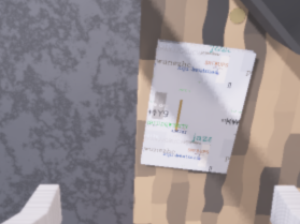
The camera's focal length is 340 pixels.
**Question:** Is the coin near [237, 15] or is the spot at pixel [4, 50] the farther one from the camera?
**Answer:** the spot at pixel [4, 50]

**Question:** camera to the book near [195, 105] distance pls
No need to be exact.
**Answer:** approximately 45 centimetres

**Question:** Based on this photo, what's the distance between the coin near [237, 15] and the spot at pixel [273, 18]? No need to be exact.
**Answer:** approximately 7 centimetres

